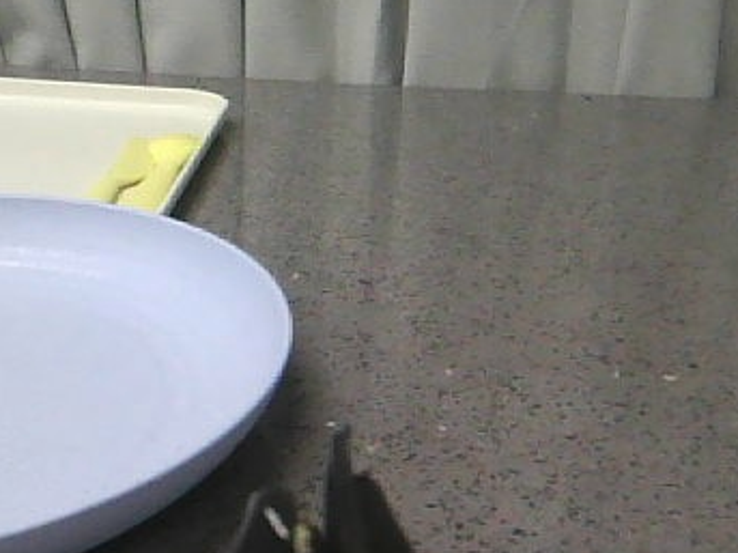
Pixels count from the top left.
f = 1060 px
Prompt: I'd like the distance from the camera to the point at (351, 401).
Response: 0.336m from the camera.

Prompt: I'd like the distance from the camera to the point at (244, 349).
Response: 0.324m from the camera.

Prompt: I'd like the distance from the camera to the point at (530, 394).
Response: 0.345m from the camera.

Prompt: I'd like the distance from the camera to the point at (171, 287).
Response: 0.368m from the camera.

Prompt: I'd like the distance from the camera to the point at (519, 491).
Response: 0.295m from the camera.

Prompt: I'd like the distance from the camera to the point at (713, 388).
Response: 0.357m from the camera.

